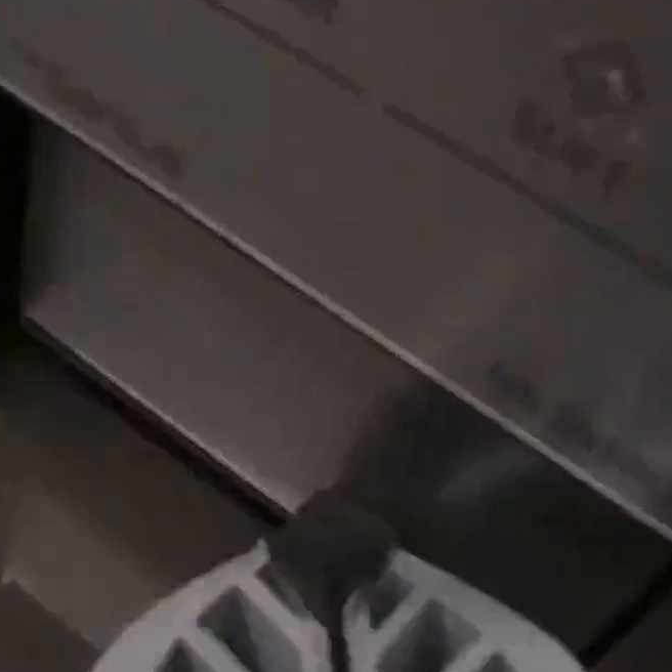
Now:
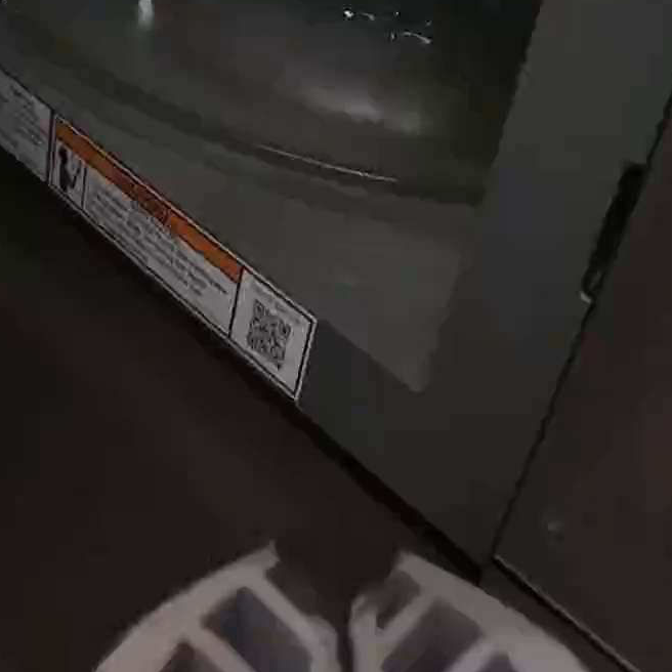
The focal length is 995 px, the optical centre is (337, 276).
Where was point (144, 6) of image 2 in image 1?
out of view
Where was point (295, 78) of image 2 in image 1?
out of view
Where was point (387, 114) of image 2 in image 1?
out of view
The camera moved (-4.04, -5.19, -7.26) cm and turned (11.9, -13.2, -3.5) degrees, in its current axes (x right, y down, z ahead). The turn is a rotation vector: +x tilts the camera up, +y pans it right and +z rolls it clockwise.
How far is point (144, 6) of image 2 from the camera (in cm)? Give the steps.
Match in image 1: out of view, so can't triangulate
Depth: about 40.4 cm
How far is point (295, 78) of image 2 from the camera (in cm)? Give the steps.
Match in image 1: out of view, so can't triangulate
Depth: about 37.0 cm
